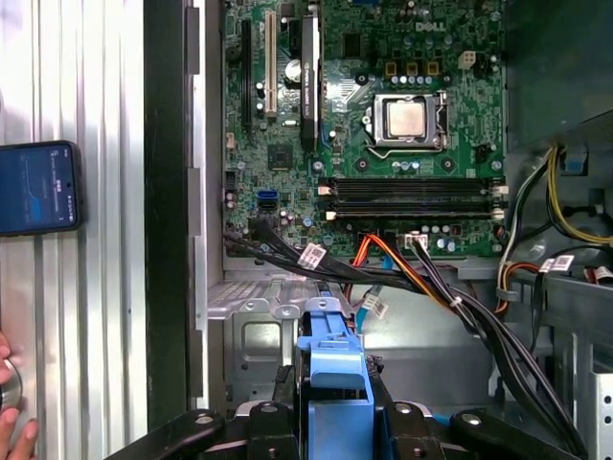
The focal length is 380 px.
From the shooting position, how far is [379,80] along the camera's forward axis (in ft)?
1.085

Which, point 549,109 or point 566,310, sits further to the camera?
point 549,109

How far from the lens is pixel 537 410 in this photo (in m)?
0.224

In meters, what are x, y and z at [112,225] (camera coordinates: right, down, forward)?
(-0.177, -0.008, 0.344)

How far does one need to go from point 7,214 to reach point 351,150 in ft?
1.015

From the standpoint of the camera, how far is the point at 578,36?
252 millimetres

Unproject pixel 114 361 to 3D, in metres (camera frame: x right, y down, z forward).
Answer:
(-0.177, 0.117, 0.345)

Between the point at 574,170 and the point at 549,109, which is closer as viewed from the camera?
the point at 549,109

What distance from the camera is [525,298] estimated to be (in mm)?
294

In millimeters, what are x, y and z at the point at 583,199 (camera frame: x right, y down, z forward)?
(254, -32, 343)

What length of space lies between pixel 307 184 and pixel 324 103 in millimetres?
71

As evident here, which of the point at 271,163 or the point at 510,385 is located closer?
the point at 510,385

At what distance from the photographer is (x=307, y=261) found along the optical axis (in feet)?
0.859

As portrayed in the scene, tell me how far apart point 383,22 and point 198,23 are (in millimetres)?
212

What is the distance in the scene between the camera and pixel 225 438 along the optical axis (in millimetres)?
98

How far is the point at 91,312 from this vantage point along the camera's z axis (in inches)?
13.58

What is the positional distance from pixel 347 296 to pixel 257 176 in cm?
12.9

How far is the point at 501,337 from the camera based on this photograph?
0.255m

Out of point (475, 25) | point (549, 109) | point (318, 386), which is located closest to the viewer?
point (318, 386)

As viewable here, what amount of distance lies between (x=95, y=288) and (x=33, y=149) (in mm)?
135

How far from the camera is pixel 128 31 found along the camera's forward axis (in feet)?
1.126

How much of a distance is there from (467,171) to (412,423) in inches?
11.07

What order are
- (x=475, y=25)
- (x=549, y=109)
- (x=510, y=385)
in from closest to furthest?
(x=510, y=385) < (x=549, y=109) < (x=475, y=25)
